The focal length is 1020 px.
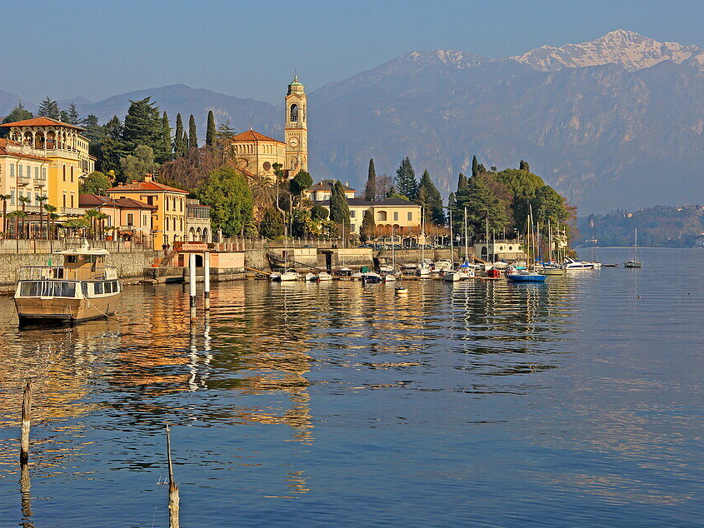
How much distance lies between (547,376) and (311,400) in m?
13.5

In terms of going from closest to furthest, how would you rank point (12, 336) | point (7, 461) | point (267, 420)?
point (7, 461), point (267, 420), point (12, 336)

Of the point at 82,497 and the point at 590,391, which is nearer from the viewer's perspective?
the point at 82,497

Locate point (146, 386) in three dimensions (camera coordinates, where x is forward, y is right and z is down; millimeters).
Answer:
(46994, -9432, 5639)

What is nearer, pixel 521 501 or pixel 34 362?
pixel 521 501

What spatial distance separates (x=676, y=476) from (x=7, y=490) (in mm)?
19765

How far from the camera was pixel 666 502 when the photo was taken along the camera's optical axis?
28313 millimetres

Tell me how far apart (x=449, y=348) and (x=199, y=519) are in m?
37.5

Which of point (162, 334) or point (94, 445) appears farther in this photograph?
point (162, 334)

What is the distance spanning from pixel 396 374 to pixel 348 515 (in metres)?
24.4

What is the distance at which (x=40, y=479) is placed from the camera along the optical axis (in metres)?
30.3

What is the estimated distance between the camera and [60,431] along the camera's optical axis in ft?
121

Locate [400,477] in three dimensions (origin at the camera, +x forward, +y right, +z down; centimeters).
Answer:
(3102, 147, 651)

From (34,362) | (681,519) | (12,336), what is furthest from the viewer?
(12,336)

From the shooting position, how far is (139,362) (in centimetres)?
5507

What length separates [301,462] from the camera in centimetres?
3273

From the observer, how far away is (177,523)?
24.1 meters

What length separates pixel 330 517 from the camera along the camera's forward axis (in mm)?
27203

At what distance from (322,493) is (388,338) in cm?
3936

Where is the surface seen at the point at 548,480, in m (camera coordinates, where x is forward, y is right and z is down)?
(30.63, 5.93, 6.52)

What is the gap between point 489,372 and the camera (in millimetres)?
52263

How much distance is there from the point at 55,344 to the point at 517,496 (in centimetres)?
4050

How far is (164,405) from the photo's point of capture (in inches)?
1655
